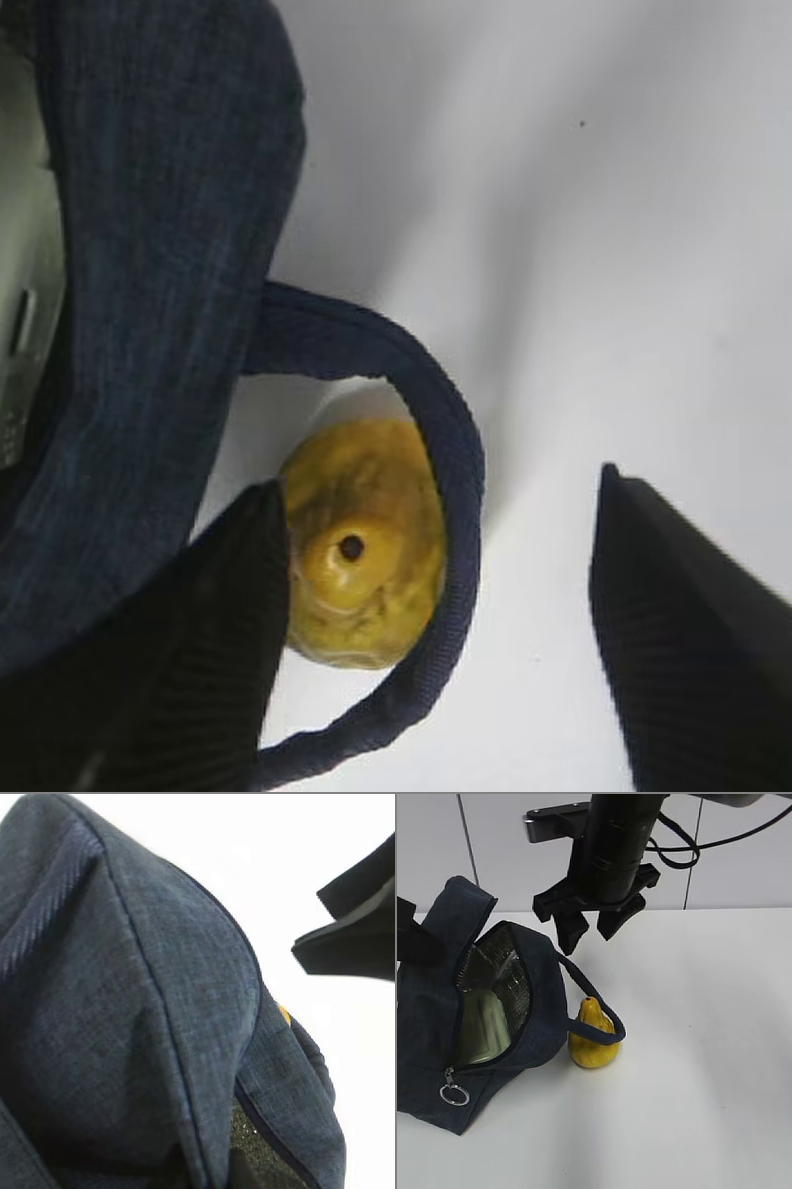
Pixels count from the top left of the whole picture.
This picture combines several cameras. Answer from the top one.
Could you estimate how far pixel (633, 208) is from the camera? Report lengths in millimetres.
258 mm.

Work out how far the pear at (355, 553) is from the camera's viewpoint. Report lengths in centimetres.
About 20.4 cm from the camera.

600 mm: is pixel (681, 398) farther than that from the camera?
No

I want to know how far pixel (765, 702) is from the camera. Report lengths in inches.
About 2.6 in.

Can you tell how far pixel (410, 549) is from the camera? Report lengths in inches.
Approximately 8.3 in.

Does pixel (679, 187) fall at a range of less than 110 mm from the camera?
No

